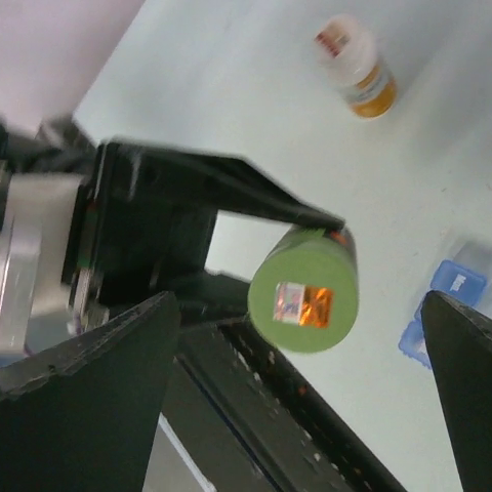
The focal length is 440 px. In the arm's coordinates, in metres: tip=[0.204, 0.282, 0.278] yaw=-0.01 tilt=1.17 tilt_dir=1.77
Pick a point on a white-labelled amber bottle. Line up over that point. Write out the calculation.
White-labelled amber bottle: at (354, 64)
Where the gripper would land: (349, 310)
Offset right in the image ≈ -0.032 m
Offset up in the image ≈ 0.209 m
Image right, in the arm's axes = (cos(yaw), sin(yaw)) = (cos(-0.01), sin(-0.01)) = (1.000, -0.010)
Image up, in the arm's axes = (-sin(yaw), cos(yaw)) = (0.010, 1.000)
Move = offset right × image right + offset up × image up = -0.032 × (1.000, -0.010) + 0.209 × (0.010, 1.000) = (-0.030, 0.209) m
Target = tip + move = (0.204, 0.282) + (-0.030, 0.209) = (0.174, 0.491) m
Length of the move = √((-0.030)² + 0.209²) = 0.211 m
Lined up already (within 0.02 m)? 0.211 ≥ 0.02, so no
